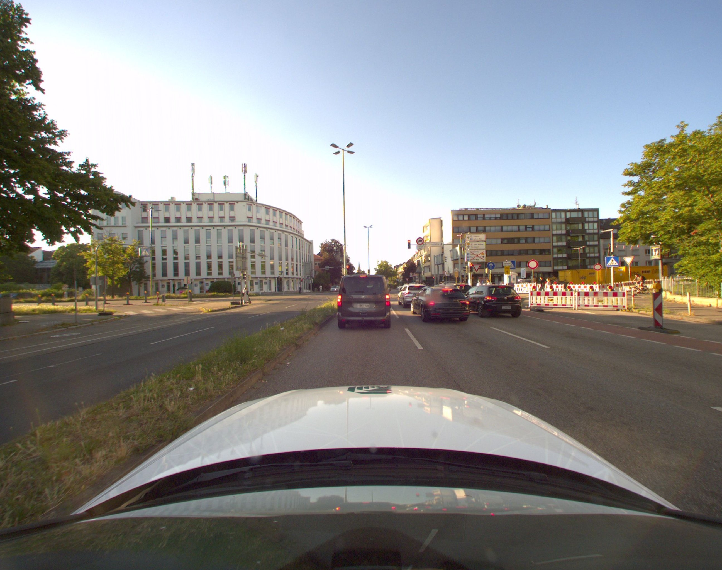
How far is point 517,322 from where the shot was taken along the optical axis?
10406 mm

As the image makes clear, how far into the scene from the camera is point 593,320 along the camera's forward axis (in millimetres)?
10599

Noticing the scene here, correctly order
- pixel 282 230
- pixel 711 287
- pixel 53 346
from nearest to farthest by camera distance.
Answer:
1. pixel 53 346
2. pixel 711 287
3. pixel 282 230

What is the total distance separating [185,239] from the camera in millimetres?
60258

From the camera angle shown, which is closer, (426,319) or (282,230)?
(426,319)

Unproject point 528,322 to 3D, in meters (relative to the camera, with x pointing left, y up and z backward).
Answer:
(-6.19, -1.47, -10.26)

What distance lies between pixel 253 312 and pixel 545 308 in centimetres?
1668

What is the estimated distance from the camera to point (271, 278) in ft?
220

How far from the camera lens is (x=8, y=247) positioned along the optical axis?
14462 mm

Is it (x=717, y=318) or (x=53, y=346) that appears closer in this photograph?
(x=53, y=346)

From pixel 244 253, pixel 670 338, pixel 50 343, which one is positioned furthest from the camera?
pixel 244 253

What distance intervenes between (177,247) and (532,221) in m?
81.2

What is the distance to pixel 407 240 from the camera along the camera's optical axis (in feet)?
85.7

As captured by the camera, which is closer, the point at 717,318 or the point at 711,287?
the point at 717,318

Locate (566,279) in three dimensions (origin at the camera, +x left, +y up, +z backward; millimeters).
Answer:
(-29363, 555, -39658)

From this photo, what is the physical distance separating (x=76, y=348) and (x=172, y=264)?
6340cm

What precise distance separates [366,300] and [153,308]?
27562 mm

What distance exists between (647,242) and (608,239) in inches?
2292

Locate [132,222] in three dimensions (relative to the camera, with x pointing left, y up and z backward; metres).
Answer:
(51.07, 13.19, -59.06)

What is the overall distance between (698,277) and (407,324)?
689 inches

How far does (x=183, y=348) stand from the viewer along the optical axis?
23.0 feet

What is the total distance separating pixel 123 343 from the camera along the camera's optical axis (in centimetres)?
820

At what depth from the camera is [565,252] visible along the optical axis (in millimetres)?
63467
